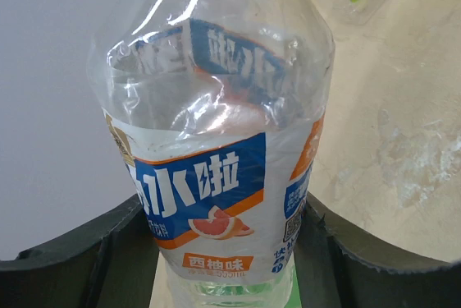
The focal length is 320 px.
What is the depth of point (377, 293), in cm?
4.8
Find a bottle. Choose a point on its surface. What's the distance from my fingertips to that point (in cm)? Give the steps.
Where the fingertips would meet: pixel (227, 190), depth ≈ 14.8 cm
Bottle: pixel (199, 113), depth ≈ 7.6 cm
Forward = object depth - fingertip depth = 7.6 - 14.8 = -7.2 cm
Right of the fingertips ≈ -0.3 cm
Down from the fingertips ≈ -3.0 cm
Straight-line distance = sqrt(forward^2 + right^2 + down^2) = sqrt((-7.2)^2 + (-0.3)^2 + (-3.0)^2) = 7.8 cm
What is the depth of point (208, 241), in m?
0.10
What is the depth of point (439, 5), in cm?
36.6
